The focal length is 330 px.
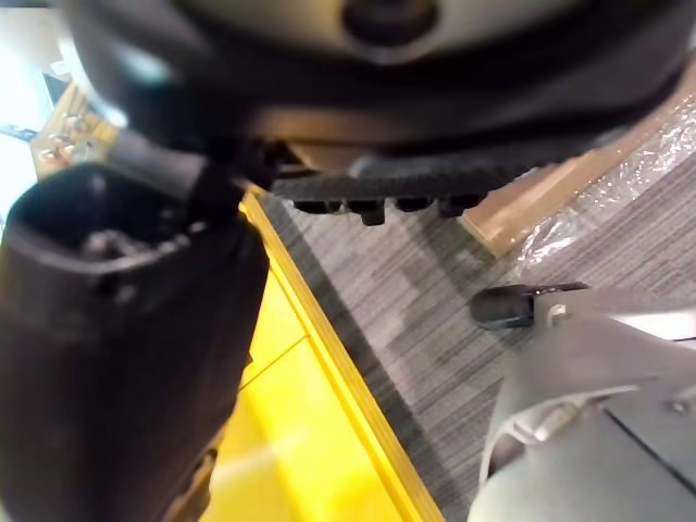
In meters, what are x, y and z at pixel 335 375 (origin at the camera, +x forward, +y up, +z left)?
(0.475, -0.157, 0.026)

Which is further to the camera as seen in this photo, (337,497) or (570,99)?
(337,497)

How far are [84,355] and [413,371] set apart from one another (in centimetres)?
63.7

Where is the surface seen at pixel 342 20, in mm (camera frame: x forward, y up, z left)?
(48, 36, 2)

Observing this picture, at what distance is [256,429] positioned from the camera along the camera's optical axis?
532 mm

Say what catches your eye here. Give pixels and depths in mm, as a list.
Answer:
- carpet (435, 327): 659 mm

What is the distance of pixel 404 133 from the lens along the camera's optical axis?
0.051 meters

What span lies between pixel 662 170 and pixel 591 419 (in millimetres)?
612

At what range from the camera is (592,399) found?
146 mm

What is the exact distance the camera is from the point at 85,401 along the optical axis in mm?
93

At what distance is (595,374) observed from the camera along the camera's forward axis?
166 millimetres

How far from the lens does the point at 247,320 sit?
0.080 m

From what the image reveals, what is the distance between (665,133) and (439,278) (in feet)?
1.445

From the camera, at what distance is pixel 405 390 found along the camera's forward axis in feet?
2.196

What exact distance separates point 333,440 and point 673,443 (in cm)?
44.2

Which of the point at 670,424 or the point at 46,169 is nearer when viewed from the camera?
the point at 670,424

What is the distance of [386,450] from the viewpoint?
444 millimetres

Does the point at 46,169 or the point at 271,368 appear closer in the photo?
the point at 271,368
